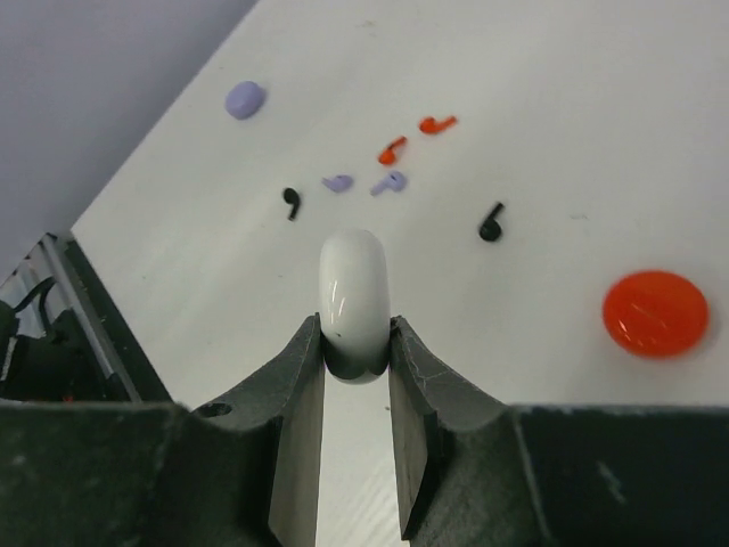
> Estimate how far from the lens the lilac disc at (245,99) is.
Maybe 526 millimetres.
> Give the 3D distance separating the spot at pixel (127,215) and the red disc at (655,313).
It comes to 589 millimetres.
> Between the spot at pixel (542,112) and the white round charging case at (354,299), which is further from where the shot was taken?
The spot at pixel (542,112) is the farther one.
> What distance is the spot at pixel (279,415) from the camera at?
The spot at pixel (279,415) sits about 71 millimetres away.
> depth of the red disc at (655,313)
232 millimetres.
